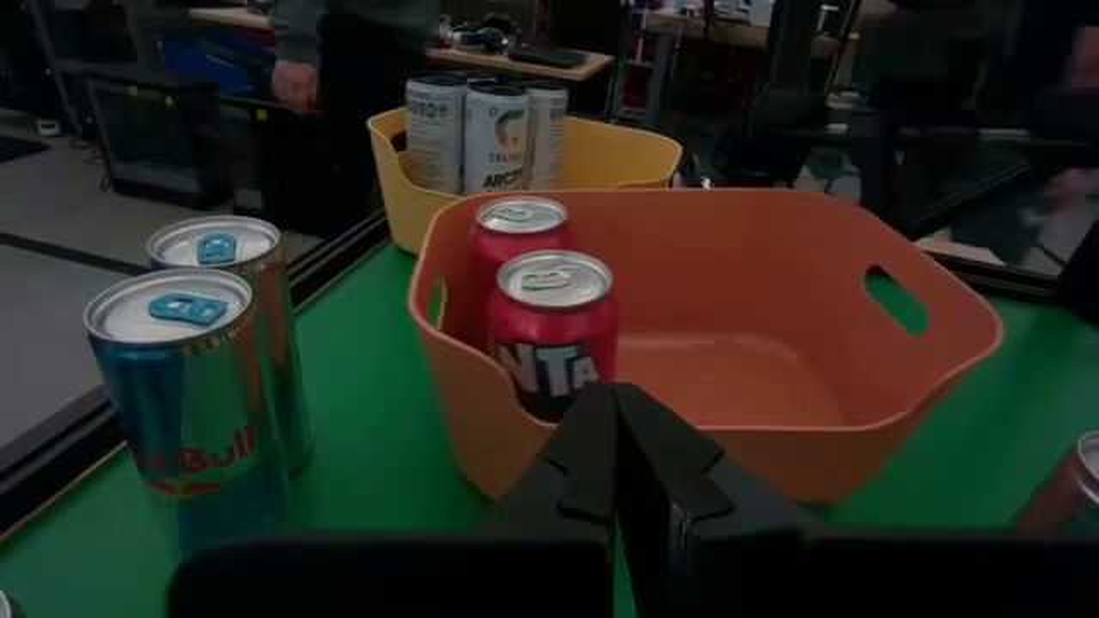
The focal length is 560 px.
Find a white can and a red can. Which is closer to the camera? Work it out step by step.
White can: pixel (498, 103), depth ≈ 47.9 cm
Red can: pixel (552, 302), depth ≈ 24.3 cm
Depths: 24.3 < 47.9
Closer: red can
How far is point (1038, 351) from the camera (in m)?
0.526
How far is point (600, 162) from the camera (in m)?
0.597
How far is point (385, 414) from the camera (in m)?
0.356
